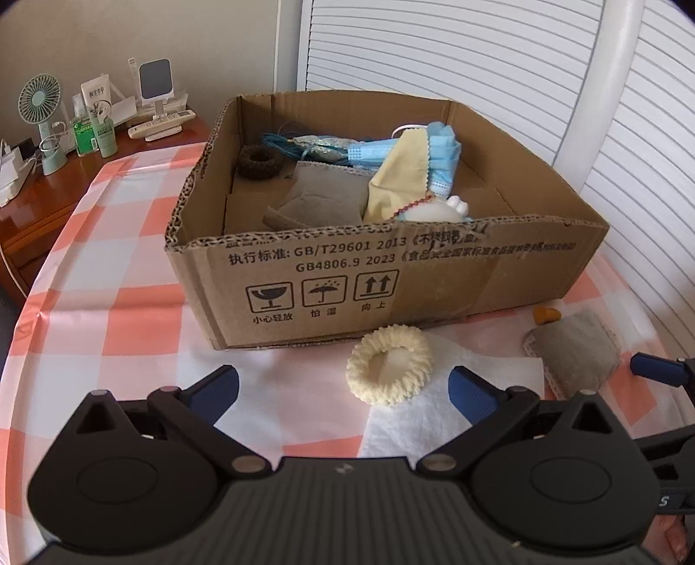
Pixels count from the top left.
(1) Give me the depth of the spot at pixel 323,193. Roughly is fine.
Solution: 21 centimetres
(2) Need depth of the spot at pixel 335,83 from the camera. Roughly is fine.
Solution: 67 centimetres
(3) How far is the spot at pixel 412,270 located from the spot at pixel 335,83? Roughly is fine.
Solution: 73 centimetres
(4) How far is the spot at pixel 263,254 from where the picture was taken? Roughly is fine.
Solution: 12 centimetres
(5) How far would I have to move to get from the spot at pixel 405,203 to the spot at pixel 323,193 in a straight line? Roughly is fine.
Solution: 5 centimetres
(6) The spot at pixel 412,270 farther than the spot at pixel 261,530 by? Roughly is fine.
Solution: 11 centimetres
